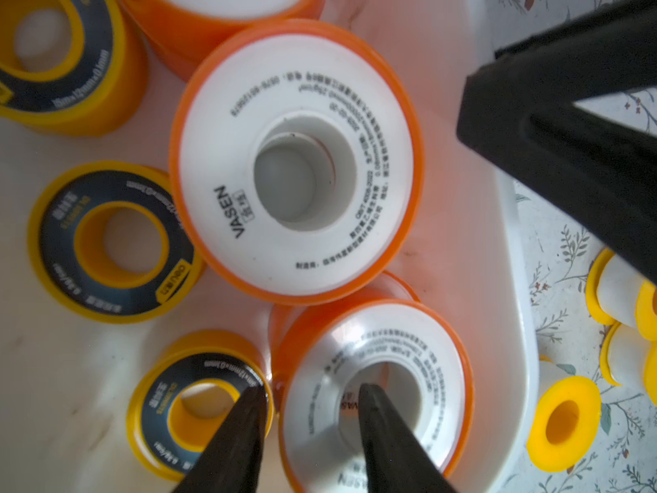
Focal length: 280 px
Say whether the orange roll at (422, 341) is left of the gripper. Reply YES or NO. NO
